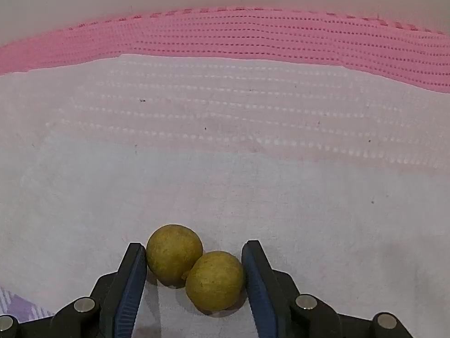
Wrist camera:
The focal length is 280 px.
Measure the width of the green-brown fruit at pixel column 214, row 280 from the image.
I'd put it at 0.9 in.

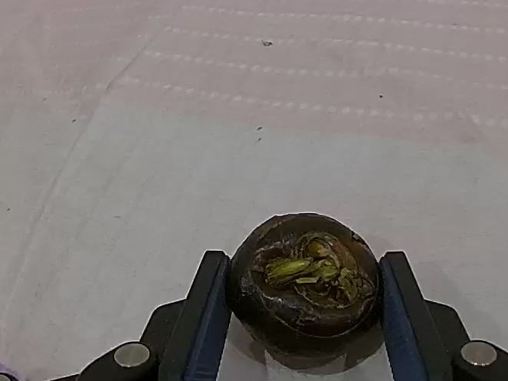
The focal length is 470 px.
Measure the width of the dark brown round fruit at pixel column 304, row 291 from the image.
I'd put it at 1.4 in.

